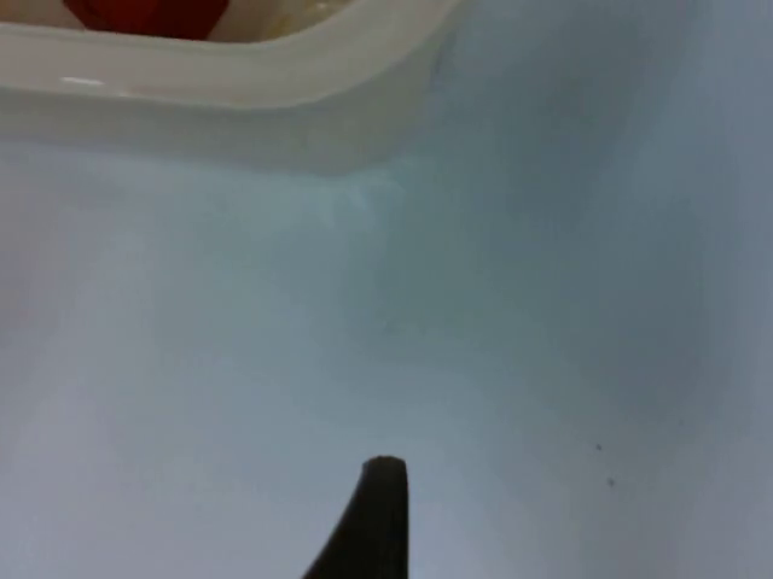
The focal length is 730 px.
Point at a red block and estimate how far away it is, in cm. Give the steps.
Position in the image: (170, 18)
Opposite edges: (81, 19), (219, 19)
Size in pixels = 219 − 81 = 138 px
Real size ≈ 6.7 cm
Depth = focal length × real size ÷ size in pixels = 730 × 6.7 ÷ 138 = 35.4 cm
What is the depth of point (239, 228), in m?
0.361
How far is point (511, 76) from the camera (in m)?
0.362
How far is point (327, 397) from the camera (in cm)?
34.8
